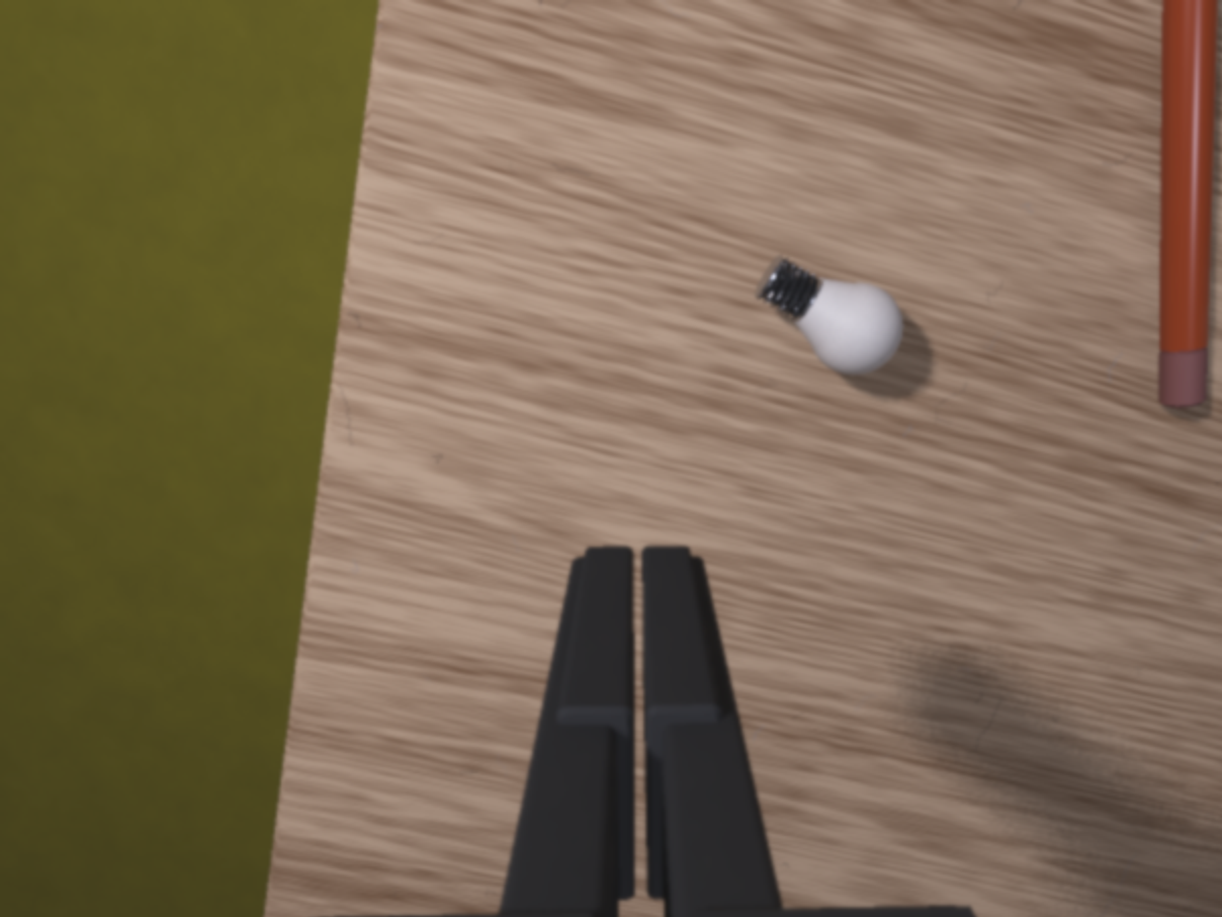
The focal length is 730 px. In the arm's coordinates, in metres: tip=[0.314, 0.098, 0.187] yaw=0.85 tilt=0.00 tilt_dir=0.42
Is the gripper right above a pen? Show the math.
Pen: at (1186, 197)
Going straight down, the gripper lands at: (635, 445)
Gap right in the image ≈ 0.130 m
Gap up in the image ≈ 0.061 m
Image right, in the arm's axes = (cos(yaw), sin(yaw)) = (cos(0.85), sin(0.85)) = (0.660, 0.751)
Image up, in the arm's axes = (-sin(yaw), cos(yaw)) = (-0.751, 0.660)
Move = gap right × image right + gap up × image up = 0.130 × (0.660, 0.751) + 0.061 × (-0.751, 0.660) = (0.040, 0.138) m
Goal = tip + move = (0.314, 0.098) + (0.040, 0.138) = (0.354, 0.236) m
Length of the move = √(0.040² + 0.138²) = 0.144 m
Lined up (within 0.02 m)? 0.144 ≥ 0.02, so no
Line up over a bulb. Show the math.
Bulb: at (836, 316)
Going straight down, the gripper lands at: (635, 445)
Gap right in the image ≈ 0.046 m
Gap up in the image ≈ 0.035 m
Image right, in the arm's axes = (cos(yaw), sin(yaw)) = (cos(0.85), sin(0.85)) = (0.660, 0.751)
Image up, in the arm's axes = (-sin(yaw), cos(yaw)) = (-0.751, 0.660)
Move = gap right × image right + gap up × image up = 0.046 × (0.660, 0.751) + 0.035 × (-0.751, 0.660) = (0.004, 0.058) m
Goal = tip + move = (0.314, 0.098) + (0.004, 0.058) = (0.318, 0.156) m
Length of the move = √(0.004² + 0.058²) = 0.058 m
Lined up before moving (within 0.02 m)? 0.058 ≥ 0.02, so no
